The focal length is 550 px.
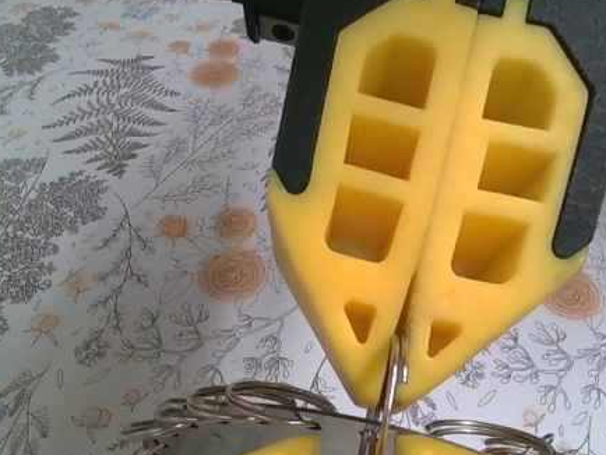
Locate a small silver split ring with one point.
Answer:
[381,406]

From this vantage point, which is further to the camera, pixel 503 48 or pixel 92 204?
pixel 92 204

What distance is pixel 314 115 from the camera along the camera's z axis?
0.284ft

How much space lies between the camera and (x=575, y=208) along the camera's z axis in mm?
82

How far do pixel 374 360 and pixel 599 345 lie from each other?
26.1 cm

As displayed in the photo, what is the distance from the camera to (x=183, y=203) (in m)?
0.373

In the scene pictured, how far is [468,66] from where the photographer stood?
85 mm

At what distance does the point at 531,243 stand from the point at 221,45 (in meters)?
0.472

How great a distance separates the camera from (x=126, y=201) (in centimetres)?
37.5

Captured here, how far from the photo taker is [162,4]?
564 millimetres

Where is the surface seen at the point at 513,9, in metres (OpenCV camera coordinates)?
(0.033, -0.034, 0.084)

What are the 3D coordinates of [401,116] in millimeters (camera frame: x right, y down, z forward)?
(15, -17, 84)

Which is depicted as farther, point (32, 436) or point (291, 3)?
point (32, 436)

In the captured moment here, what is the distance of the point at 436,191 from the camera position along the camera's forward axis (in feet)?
0.273

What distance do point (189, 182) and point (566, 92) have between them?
32.7cm

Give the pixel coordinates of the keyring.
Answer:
(271,394)

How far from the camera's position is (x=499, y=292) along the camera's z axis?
83 mm

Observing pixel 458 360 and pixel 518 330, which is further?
pixel 518 330

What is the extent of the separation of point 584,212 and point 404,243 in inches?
1.14
